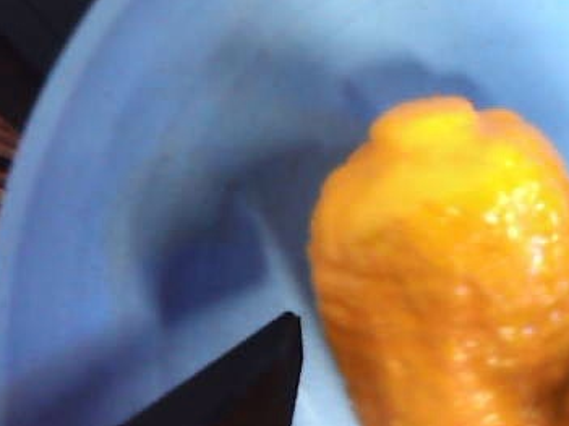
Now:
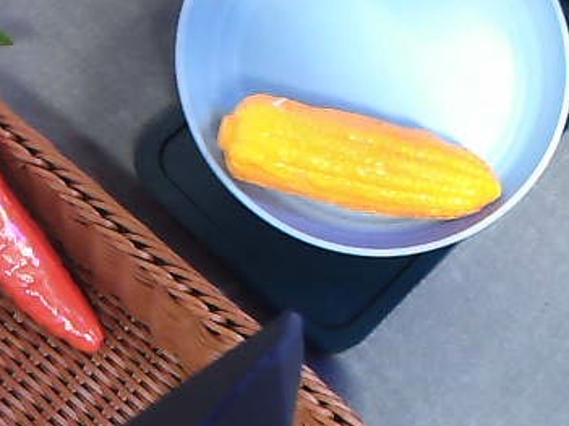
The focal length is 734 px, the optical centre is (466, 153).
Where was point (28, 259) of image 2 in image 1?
out of view
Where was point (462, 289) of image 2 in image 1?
hidden
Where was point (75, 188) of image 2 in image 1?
out of view
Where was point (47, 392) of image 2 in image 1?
out of view
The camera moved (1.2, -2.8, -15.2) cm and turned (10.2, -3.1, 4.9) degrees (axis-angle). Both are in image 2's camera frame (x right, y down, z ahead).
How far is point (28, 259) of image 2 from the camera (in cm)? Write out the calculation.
In image 1: out of view, so can't triangulate
Estimated depth ≈ 34.5 cm
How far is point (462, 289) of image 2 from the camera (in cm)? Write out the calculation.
In image 1: hidden, so can't triangulate
Estimated depth ≈ 41.2 cm
